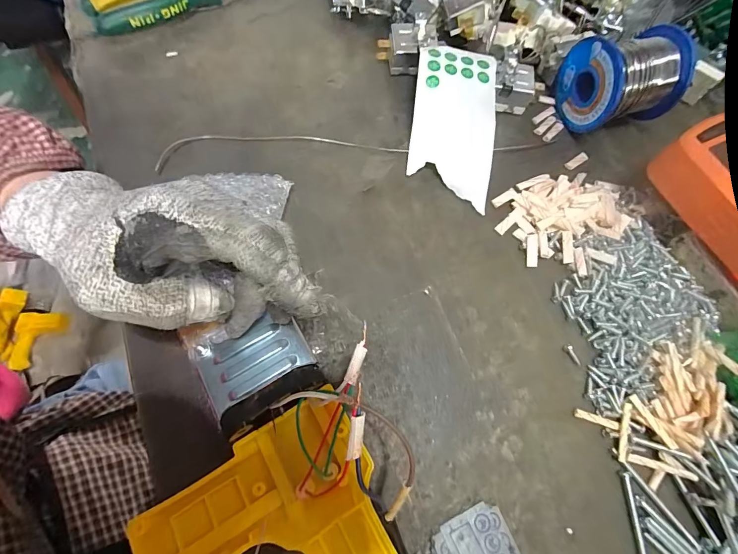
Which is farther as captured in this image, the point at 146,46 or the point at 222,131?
the point at 146,46

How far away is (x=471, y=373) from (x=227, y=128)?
0.257 metres

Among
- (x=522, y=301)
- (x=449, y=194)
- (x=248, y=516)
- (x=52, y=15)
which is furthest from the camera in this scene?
(x=52, y=15)

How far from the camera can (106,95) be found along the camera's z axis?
296mm

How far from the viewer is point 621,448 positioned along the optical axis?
215 millimetres

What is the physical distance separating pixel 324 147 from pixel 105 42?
219mm

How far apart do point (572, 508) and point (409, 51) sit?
1.097 feet

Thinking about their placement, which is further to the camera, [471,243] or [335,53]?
[335,53]

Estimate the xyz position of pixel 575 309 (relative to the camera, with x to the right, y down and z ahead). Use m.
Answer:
(0.140, 0.022, 0.245)

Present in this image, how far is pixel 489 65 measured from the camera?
0.278m

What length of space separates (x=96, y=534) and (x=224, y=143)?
31.6cm

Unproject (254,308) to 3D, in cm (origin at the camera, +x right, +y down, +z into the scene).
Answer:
(-6.0, 1.6, 18.7)

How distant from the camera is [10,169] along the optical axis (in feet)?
0.646

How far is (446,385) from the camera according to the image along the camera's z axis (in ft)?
0.753

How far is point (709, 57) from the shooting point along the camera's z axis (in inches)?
11.65

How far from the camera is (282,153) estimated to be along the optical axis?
0.916 ft

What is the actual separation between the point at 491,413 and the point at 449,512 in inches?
2.40

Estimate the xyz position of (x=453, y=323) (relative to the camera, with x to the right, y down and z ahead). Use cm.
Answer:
(5.7, 3.1, 24.4)

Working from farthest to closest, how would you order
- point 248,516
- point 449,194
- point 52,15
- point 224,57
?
point 52,15 → point 224,57 → point 449,194 → point 248,516

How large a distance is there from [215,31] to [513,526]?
0.435m

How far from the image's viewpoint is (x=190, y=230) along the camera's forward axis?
0.154m

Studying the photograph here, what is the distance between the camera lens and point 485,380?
23.1 cm

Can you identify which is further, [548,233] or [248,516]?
[548,233]
